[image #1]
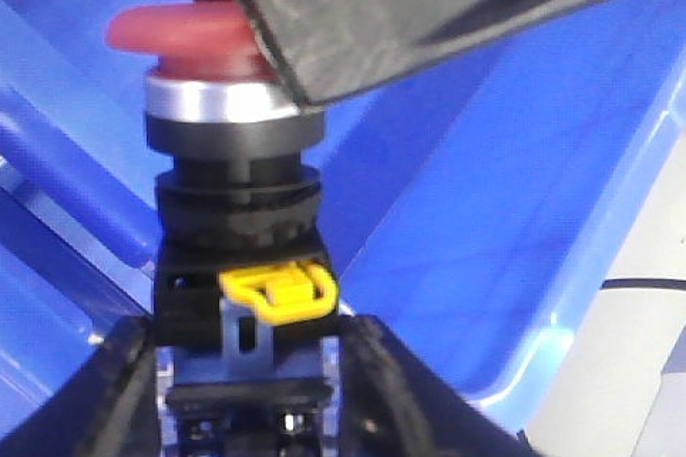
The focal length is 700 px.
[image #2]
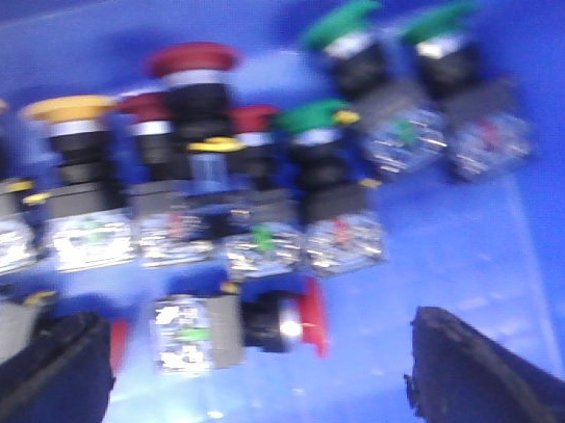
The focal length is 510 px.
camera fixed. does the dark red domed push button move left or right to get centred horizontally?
Right.

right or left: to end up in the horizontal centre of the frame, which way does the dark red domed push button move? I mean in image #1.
Right.

